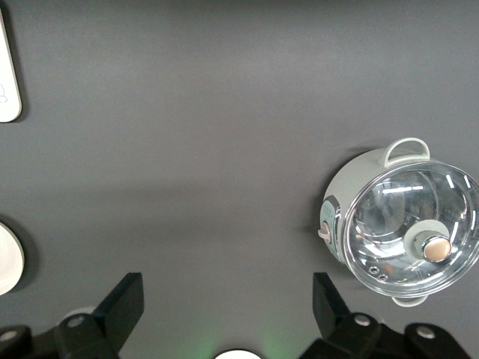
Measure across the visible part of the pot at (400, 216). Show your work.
Actual size ~ 23.4 cm
Edge pixels: (352, 273), (454, 167)
Apparent size = sqrt((454 - 352)**2 + (273 - 167)**2) = 147 px
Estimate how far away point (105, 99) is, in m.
0.537
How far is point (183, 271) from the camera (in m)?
0.633
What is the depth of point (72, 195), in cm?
58.6
